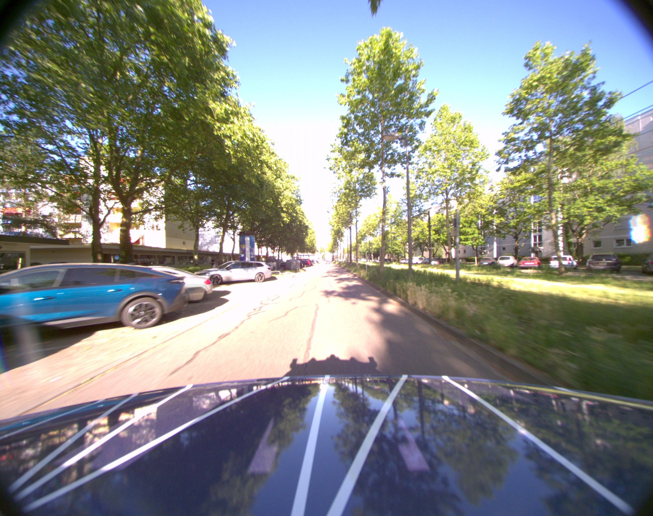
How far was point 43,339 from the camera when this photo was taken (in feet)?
13.7

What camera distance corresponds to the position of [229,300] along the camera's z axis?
9.41 m

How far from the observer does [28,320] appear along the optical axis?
406 cm

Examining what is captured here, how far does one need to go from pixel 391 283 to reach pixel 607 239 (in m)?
47.8

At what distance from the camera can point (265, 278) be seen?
15.8 meters

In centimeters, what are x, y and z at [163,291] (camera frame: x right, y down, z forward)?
(-390, 73, 544)

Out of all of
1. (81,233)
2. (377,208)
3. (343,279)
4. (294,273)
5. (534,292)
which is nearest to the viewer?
(534,292)

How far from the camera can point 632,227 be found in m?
32.4

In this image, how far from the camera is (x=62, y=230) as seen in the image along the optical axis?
37376 mm

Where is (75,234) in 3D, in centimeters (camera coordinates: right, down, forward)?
(-4529, -473, 4125)

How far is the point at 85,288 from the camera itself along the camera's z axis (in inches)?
183

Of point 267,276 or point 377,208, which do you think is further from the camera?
point 377,208

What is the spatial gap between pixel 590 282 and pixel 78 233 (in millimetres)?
65032

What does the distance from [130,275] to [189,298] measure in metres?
3.01

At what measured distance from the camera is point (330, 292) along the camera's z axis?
1116 cm

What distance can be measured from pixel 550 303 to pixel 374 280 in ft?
25.2

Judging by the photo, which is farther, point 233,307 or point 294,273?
point 294,273

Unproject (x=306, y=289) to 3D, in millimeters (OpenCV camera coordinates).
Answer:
(-1187, 1583, 12768)

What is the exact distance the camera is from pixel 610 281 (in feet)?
33.7

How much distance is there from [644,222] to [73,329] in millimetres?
55344

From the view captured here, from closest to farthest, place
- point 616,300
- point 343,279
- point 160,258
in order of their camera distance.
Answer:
point 616,300 → point 343,279 → point 160,258

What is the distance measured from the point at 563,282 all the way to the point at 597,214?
19.4 m

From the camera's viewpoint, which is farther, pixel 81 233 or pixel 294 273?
pixel 81 233
